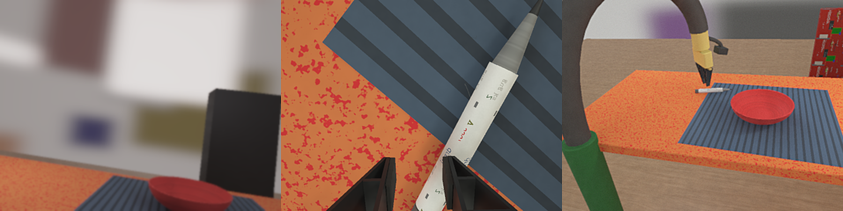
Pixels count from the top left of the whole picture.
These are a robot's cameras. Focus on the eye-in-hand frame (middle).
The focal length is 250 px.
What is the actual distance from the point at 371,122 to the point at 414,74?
0.115 feet

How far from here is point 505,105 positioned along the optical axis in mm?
131

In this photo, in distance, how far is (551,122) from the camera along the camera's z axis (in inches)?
5.27

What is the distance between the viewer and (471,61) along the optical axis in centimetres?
12.5

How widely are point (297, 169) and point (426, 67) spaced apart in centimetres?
9.4

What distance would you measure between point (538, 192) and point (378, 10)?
13.4cm

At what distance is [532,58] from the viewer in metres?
0.125

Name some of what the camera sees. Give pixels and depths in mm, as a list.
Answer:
- marker [480,110]: 117 mm

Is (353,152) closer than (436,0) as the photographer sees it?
No

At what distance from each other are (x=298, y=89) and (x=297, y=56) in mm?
18

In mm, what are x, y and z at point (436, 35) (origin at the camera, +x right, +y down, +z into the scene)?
(7, -35, 121)

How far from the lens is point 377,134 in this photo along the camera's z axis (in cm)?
13.6

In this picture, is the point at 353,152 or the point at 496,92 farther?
the point at 353,152

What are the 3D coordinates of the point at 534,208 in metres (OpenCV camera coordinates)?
(0.068, 0.062, 0.149)

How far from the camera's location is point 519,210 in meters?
0.149

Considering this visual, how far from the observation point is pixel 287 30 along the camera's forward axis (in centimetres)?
12.1

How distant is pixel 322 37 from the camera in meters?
0.122
